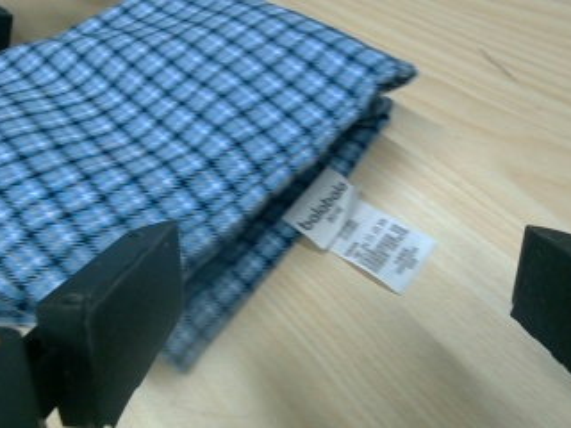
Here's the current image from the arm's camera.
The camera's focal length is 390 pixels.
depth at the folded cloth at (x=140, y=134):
14.5 centimetres
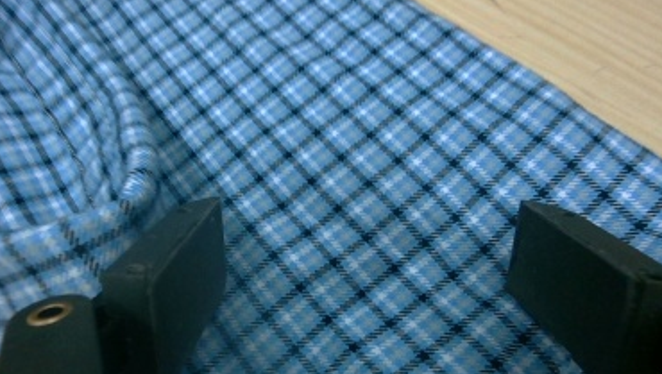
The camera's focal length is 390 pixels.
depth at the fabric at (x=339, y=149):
11.6 centimetres
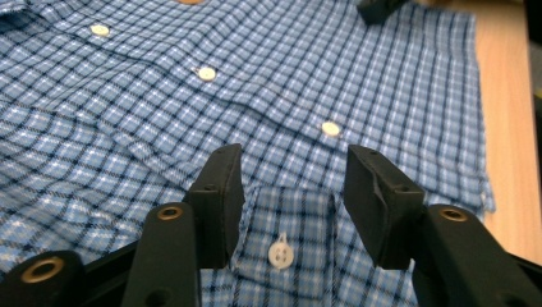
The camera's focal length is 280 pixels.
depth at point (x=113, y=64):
17.0 centimetres
